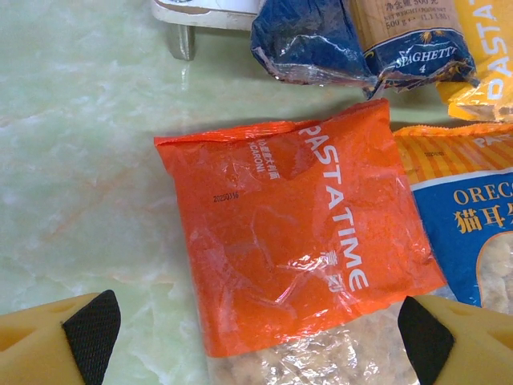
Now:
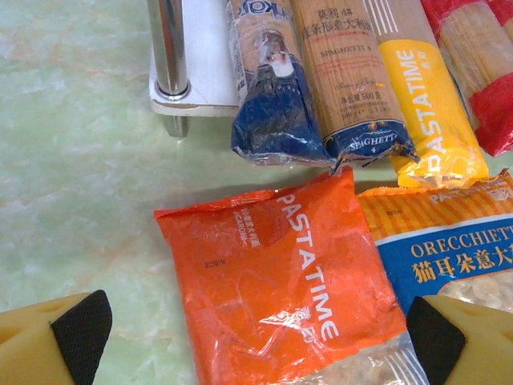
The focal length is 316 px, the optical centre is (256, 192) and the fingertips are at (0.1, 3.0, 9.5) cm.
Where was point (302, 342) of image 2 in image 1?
[327, 291]
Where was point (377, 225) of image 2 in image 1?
[414, 168]
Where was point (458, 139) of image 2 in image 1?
out of view
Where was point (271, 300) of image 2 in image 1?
[291, 241]
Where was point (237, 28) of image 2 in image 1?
out of view
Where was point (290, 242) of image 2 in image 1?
[316, 176]
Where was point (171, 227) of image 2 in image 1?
[173, 156]
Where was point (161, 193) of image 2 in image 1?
[163, 122]
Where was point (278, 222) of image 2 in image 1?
[301, 154]
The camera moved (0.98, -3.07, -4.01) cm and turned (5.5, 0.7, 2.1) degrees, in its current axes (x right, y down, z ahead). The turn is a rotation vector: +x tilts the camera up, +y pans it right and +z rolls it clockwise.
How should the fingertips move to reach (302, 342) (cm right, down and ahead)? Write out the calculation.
In image 1: (327, 291)
Lens distortion: small
Corrected for the turn = (327, 291) rotated by (-5.5, -0.7, -2.1) degrees = (330, 322)
Parallax in x = 330 - 302 = 28 px
Pixels from centre = 330 - 256 = 74 px
Depth = (focal length * move right - pixels from centre * move ahead) / parallax = (316 * 0.98 - 74 * (-4.01)) / 28 = (309.68 - (-296.74)) / 28 = 606.42 / 28 = 21.7 cm
Right of the camera = (x - centre x) * depth / focal length = (302 - 256) * 21.7 / 316 = 3.2 cm
Down from the camera = (y - centre y) * depth / focal length = (342 - 192) * 21.7 / 316 = 10.3 cm
From the fingertips = (right, down, depth) - fingertips = (3.2, 10.3, 21.7) - (0.1, 3.0, 9.5) = (3.1, 7.3, 12.2) cm
Between the fingers? no
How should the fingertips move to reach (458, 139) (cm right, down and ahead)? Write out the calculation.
In image 1: out of view, so can't triangulate
Depth ~ 26.8 cm
Right of the camera ~ 17.3 cm
Down from the camera ~ -4.6 cm
From the fingertips = (right, down, depth) - fingertips = (17.3, -4.6, 26.8) - (0.1, 3.0, 9.5) = (17.2, -7.6, 17.3) cm
Between the fingers? no
